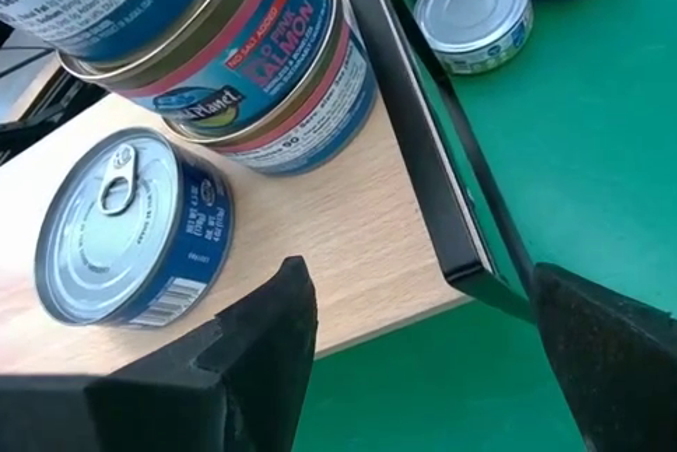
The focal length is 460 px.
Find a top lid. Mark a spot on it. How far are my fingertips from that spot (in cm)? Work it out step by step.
Where the fingertips would meet: pixel (427, 280), depth: about 10.9 cm
Top lid: pixel (109, 220), depth: about 19.2 cm
Ahead = object depth - fingertip depth = 19.2 - 10.9 = 8.3 cm
Right of the fingertips: about -12.6 cm
Down from the fingertips: about -1.1 cm
Total distance = sqrt(ahead^2 + right^2 + down^2) = sqrt(8.3^2 + (-12.6)^2 + (-1.1)^2) = 15.1 cm
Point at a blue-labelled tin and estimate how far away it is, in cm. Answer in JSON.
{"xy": [218, 74], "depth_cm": 13.1}
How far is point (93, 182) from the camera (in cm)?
20.4
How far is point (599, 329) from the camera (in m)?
0.078
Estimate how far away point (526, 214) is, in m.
0.300
